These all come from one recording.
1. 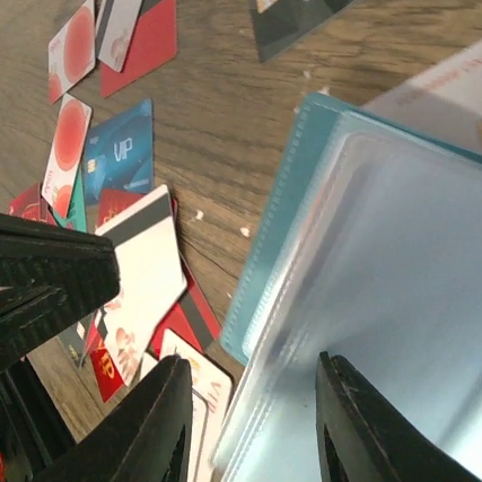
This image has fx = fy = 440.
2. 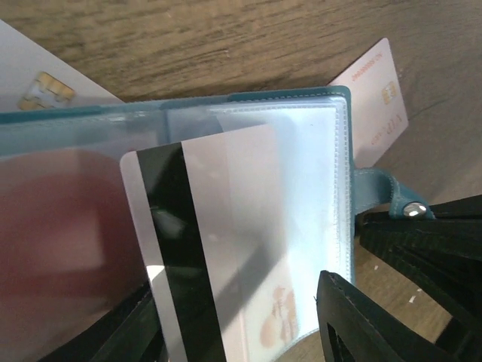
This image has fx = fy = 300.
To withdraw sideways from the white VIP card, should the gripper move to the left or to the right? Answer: Left.
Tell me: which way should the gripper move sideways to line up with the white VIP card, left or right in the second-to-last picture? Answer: Right.
